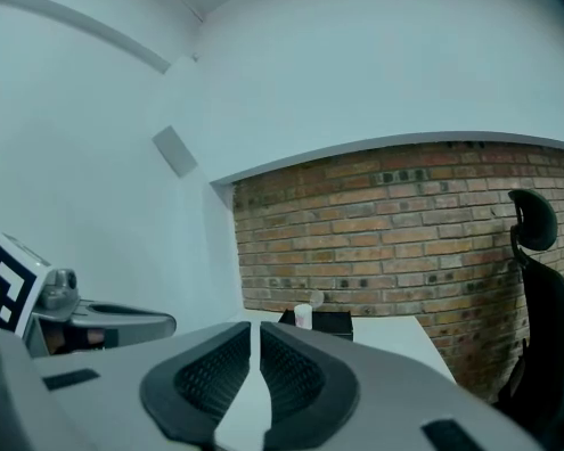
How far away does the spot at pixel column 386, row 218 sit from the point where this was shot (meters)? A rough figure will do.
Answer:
About 0.64 meters
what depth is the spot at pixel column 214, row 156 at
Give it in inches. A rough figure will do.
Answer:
About 29 inches
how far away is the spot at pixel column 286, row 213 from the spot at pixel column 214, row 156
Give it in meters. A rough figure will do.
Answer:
About 0.43 meters
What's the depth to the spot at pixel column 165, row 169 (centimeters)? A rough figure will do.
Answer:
About 69 centimeters
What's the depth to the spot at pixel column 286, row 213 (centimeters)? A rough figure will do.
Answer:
About 78 centimeters
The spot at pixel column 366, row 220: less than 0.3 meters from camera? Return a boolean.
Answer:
False
